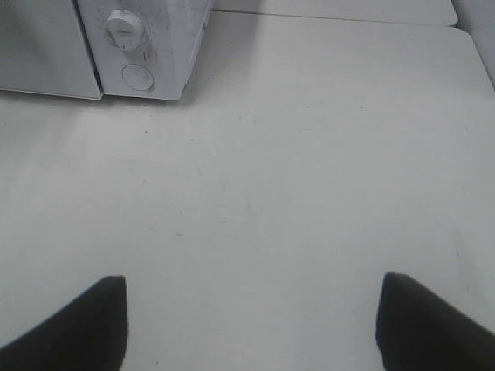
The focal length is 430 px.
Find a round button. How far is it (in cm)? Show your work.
Pixel: (137, 76)
Edge pixels: (123, 77), (153, 77)
Size in pixels = 153 − 123 = 30 px
Physical size ≈ 3.5 cm
Depth = focal length × physical size ÷ size in pixels = 430 × 3.5 ÷ 30 = 50.2 cm
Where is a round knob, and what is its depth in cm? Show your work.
Pixel: (126, 32)
Edge pixels: (111, 43), (138, 17)
Size in pixels = √((138 − 111)² + (43 − 17)²) = 37 px
Physical size ≈ 3.9 cm
Depth = focal length × physical size ÷ size in pixels = 430 × 3.9 ÷ 37 = 45.3 cm
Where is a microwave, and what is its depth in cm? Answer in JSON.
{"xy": [79, 48], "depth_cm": 48.0}
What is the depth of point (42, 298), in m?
0.38
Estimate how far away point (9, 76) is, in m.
0.52
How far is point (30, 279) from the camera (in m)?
0.39
